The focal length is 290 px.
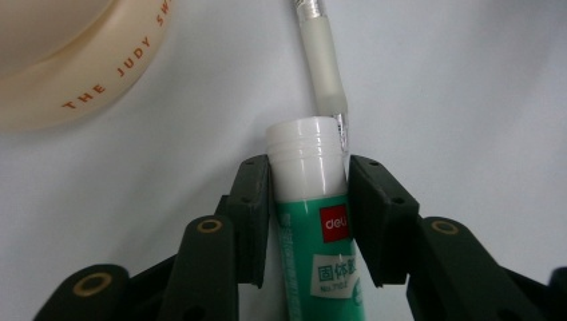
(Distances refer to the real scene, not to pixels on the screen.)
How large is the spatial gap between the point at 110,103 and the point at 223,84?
0.139 feet

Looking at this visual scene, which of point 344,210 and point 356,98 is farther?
point 356,98

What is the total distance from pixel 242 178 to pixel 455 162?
0.10 meters

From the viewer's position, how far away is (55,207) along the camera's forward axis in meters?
0.10

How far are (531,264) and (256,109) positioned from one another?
0.463 ft

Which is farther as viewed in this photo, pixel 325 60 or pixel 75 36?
pixel 325 60

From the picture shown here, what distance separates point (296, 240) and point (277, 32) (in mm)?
84

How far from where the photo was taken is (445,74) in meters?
0.13

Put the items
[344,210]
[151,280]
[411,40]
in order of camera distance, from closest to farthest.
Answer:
[151,280], [344,210], [411,40]

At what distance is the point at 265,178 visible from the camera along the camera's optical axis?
0.09 metres

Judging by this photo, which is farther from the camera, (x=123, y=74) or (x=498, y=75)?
(x=498, y=75)

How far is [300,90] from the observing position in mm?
120

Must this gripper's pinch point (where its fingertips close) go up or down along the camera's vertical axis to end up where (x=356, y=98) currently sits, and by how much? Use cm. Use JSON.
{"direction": "up", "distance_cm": 3.4}

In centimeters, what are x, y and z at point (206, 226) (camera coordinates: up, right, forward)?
(-1.5, -1.8, 6.7)

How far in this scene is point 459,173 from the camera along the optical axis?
0.422 ft

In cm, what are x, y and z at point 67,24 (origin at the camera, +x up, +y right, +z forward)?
(2.9, -4.7, 6.2)

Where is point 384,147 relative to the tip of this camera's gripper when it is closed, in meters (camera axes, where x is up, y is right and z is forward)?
(0.013, 0.033, 0.010)

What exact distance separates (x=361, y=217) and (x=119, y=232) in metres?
0.08

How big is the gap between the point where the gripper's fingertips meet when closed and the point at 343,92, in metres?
0.04

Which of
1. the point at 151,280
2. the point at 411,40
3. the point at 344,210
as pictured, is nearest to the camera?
the point at 151,280

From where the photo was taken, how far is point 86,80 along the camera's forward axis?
81 millimetres

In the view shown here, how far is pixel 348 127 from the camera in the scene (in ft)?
0.40

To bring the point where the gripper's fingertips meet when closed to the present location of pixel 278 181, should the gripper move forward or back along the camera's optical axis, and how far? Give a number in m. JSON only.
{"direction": "back", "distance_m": 0.021}

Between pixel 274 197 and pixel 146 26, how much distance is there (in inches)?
2.56

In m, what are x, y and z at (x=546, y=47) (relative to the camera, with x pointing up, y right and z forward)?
(0.056, 0.130, 0.143)

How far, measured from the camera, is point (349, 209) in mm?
84

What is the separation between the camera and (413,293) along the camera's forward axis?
0.07 metres
